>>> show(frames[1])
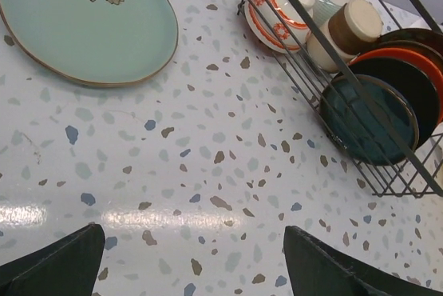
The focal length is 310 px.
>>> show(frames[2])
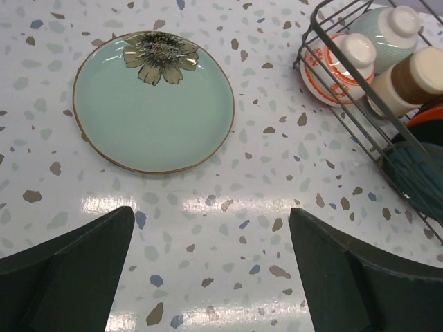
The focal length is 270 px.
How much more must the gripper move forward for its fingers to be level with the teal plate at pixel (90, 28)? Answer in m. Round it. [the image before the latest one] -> The teal plate at pixel (90, 28): 0.31 metres.
